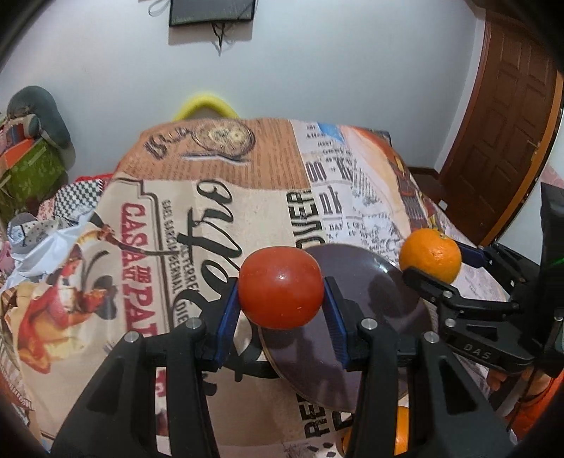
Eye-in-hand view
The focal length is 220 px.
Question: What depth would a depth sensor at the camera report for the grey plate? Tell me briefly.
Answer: Roughly 16.3 cm from the viewpoint.

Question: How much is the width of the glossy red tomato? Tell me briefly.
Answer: About 4.1 cm, judging by the image.

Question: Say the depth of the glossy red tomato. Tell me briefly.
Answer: Looks like 9.5 cm.

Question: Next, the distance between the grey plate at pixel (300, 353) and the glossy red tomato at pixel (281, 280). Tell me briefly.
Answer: Straight line: 11.0 cm.

